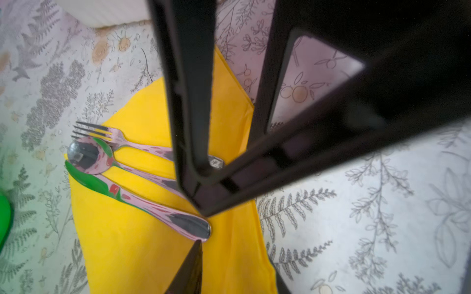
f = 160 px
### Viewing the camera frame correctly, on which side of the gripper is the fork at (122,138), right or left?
left

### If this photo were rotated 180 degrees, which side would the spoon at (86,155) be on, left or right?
right

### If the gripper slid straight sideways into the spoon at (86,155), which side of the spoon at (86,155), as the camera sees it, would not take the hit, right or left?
left

